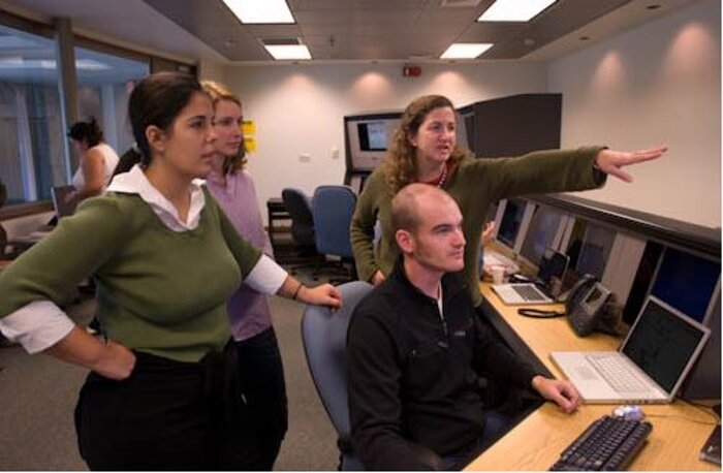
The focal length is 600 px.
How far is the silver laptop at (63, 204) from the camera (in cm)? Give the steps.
Edges: (61, 185), (67, 215)
True size ≈ 24.3 cm
Size in pixels = √((67 − 61)² + (215 − 185)²) = 31 px
Distance from the camera = focal length × true size / size in pixels = 600 × 24.3 / 31 = 470.3 cm
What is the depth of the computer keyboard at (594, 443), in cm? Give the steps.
Edges: (548, 470), (652, 425)
True size ≈ 23.2 cm
Size in pixels = √((652 − 548)² + (470 − 425)²) = 113 px
Distance from the camera = focal length × true size / size in pixels = 600 × 23.2 / 113 = 123.2 cm
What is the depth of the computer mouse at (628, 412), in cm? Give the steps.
Edges: (612, 411), (644, 414)
True size ≈ 7.4 cm
Size in pixels = √((644 − 612)² + (414 − 411)²) = 32 px
Distance from the camera = focal length × true size / size in pixels = 600 × 7.4 / 32 = 138.8 cm
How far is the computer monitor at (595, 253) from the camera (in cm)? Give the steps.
Edges: (595, 223), (581, 275)
True size ≈ 21.2 cm
Size in pixels = √((595 − 581)² + (275 − 223)²) = 54 px
Distance from the camera = focal length × true size / size in pixels = 600 × 21.2 / 54 = 235.6 cm
